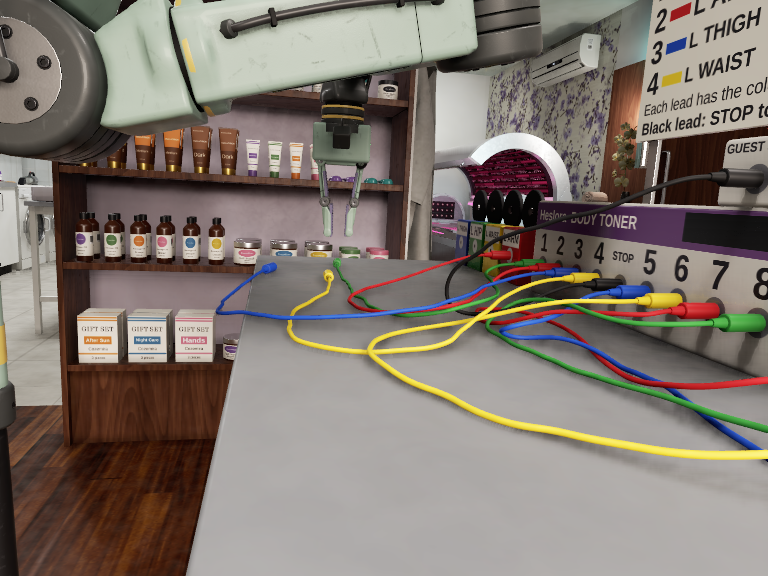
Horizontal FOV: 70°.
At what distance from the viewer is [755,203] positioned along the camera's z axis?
39.3 cm

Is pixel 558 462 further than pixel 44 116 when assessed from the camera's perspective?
No

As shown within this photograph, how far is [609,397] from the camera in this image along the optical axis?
0.337m

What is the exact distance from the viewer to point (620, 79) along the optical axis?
4809 millimetres

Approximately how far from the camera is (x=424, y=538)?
0.187 metres

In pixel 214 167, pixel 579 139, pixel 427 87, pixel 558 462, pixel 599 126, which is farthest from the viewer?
pixel 579 139

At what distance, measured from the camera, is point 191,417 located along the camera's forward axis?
6.728 feet

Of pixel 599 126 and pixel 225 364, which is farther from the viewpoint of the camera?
pixel 599 126

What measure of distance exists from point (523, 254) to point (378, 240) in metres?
1.590

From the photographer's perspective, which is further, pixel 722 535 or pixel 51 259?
pixel 51 259

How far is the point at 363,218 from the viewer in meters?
2.304

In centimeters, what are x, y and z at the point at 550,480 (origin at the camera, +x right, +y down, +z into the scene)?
(7.0, 8.1, 23.1)

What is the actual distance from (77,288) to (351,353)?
6.362 feet

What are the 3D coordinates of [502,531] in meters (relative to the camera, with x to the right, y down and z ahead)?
(0.042, 0.085, 0.193)

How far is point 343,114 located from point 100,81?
1.451 feet

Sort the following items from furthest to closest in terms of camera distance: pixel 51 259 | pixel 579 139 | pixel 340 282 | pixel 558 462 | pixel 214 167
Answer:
pixel 51 259
pixel 579 139
pixel 214 167
pixel 340 282
pixel 558 462

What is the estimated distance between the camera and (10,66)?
35.6cm

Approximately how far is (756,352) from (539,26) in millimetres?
307

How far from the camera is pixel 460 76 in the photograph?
767.2 centimetres

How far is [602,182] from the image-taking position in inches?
198.45

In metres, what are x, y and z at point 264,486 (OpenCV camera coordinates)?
(-0.046, 0.077, 0.214)

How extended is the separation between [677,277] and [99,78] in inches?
18.59

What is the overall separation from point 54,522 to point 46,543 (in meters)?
0.097
